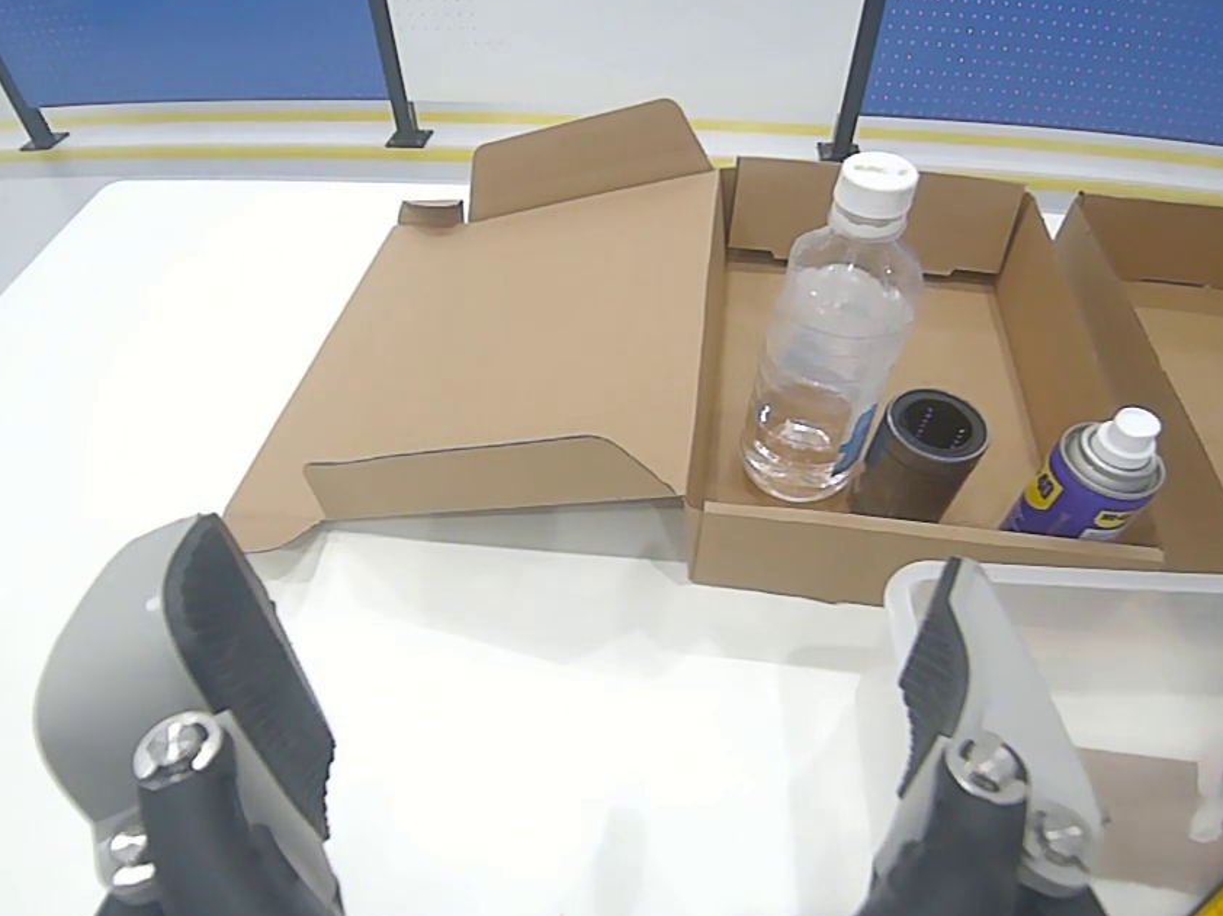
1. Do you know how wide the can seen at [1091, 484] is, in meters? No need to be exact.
Roughly 0.05 m
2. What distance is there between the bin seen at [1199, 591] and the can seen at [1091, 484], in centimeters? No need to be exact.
Roughly 6 cm
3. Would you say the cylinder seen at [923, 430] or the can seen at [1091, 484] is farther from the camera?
The cylinder
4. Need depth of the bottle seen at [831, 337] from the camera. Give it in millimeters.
Roughly 305 mm
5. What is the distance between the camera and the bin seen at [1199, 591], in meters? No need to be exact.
Roughly 0.26 m
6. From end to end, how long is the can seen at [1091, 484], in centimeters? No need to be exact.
Roughly 6 cm
